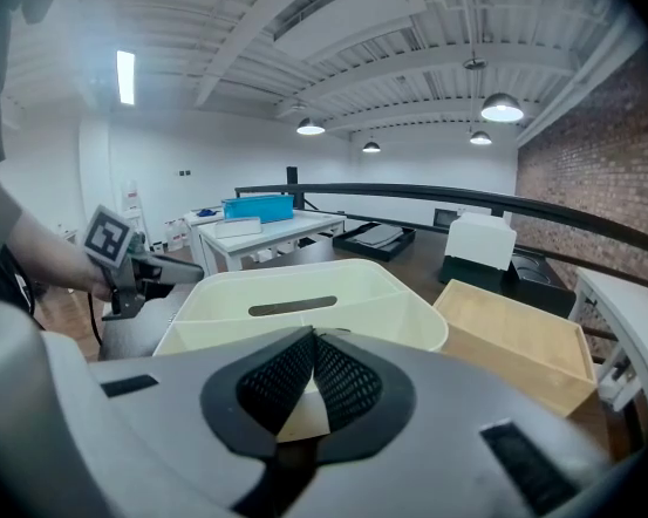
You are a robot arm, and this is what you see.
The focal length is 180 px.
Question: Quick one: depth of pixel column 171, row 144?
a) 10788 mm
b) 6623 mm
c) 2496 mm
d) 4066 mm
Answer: c

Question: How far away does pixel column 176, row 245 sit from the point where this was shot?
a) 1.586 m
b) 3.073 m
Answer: b

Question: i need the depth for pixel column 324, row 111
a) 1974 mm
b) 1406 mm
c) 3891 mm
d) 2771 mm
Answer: c

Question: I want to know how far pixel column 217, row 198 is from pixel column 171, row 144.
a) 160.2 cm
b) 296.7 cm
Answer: a

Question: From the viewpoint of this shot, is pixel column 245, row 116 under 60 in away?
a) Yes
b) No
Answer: b

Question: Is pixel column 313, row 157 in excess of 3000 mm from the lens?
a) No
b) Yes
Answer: b

